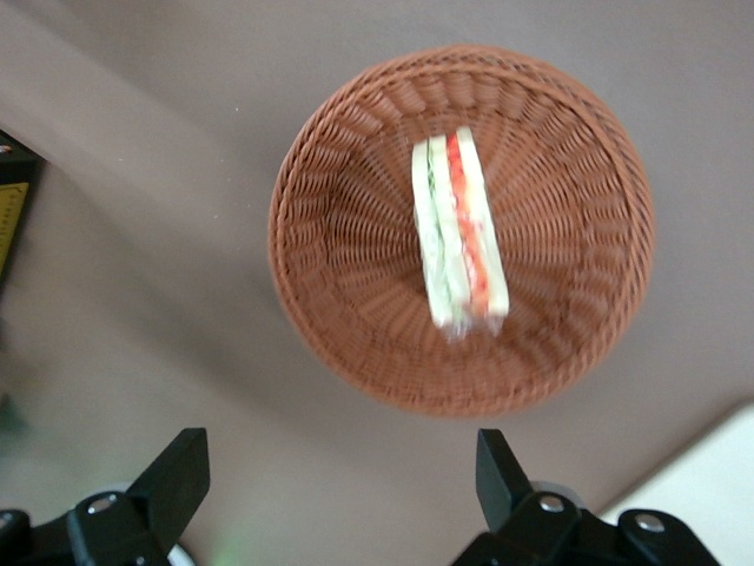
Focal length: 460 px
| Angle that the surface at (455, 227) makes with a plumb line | 46° |
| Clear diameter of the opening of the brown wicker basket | 11 inches |
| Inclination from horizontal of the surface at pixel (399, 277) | 6° |
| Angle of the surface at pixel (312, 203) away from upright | 28° |
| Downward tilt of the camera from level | 69° |
